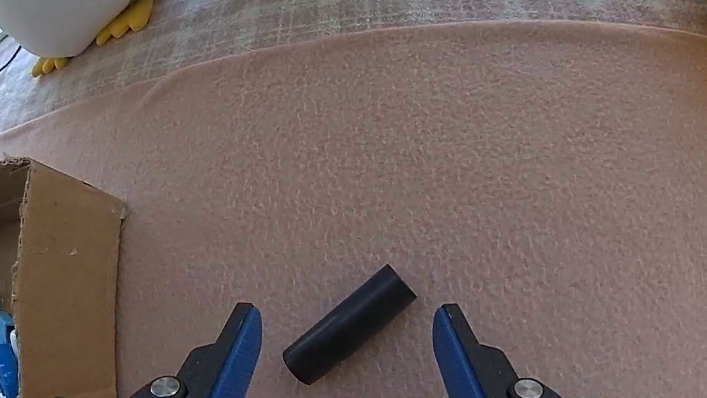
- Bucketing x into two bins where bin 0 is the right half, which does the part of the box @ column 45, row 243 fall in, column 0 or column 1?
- Column 1
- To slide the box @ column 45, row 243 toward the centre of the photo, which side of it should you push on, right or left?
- Left
